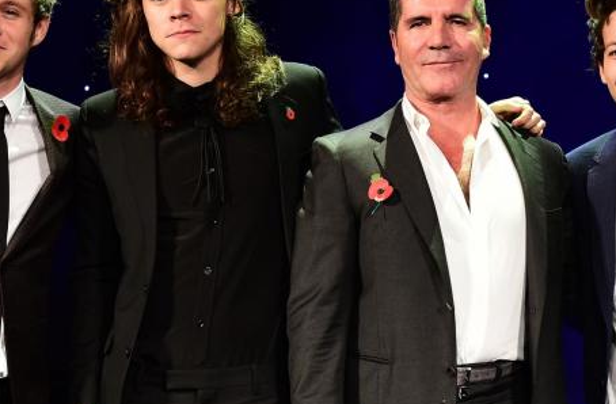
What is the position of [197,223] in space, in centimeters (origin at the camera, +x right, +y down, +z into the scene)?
(-28, 5, 293)

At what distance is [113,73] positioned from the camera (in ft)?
10.1

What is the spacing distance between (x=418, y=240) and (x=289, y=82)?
0.70 meters

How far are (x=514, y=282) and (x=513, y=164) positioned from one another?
1.03 ft

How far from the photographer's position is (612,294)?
2.81m

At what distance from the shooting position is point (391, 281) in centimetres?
269

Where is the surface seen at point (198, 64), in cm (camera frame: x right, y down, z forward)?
(-29, -36, 303)

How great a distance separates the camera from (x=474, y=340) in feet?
8.76

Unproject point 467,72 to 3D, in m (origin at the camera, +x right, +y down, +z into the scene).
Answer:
(0.40, -0.33, 2.84)

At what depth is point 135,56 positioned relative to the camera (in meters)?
3.05

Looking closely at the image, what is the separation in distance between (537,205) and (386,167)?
1.30 feet

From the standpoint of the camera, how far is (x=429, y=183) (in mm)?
2764

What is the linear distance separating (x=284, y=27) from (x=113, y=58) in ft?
3.75

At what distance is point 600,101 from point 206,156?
1.68m

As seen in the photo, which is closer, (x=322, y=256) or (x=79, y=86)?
(x=322, y=256)

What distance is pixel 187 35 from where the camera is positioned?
9.74 ft

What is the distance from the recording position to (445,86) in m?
2.80

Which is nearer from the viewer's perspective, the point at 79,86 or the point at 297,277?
the point at 297,277

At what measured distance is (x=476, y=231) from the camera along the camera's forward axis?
2.74 m

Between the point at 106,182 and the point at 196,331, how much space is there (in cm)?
47

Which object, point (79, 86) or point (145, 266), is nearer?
point (145, 266)
